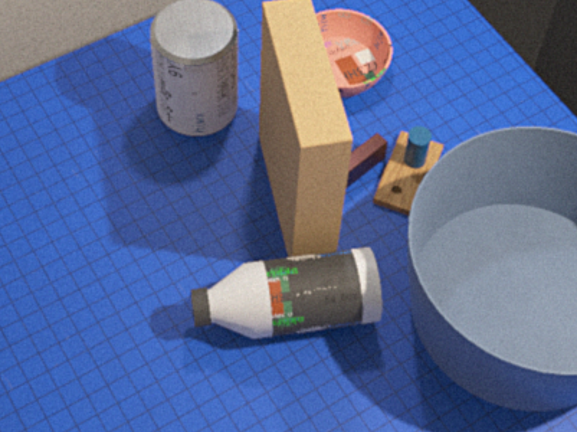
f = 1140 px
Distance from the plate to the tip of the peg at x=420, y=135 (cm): 3.7
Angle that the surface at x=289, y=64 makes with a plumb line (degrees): 90
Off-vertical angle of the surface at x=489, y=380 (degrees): 8
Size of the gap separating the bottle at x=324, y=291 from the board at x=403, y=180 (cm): 6.7
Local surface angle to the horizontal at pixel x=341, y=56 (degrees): 0
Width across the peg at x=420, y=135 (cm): 2.0
